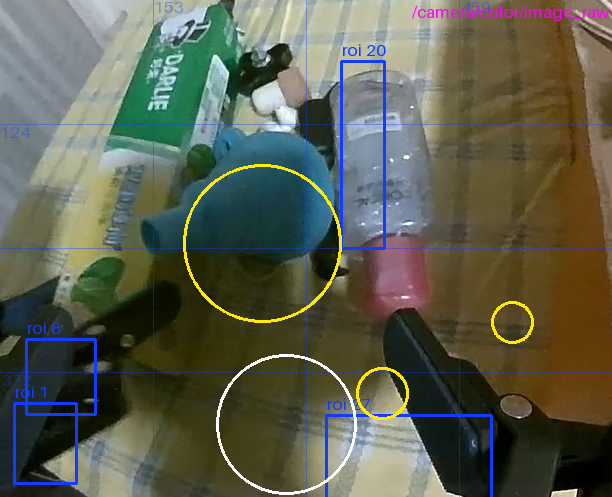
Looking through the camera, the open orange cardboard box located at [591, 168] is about 0.115 m away.
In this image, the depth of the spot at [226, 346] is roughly 0.213 m.
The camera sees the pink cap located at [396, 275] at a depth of 0.180 m.
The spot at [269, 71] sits 0.270 m from the camera.
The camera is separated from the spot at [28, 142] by 0.478 m.
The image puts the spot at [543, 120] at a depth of 0.219 m.
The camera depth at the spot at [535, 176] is 0.208 m.
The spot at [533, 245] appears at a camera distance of 0.194 m.
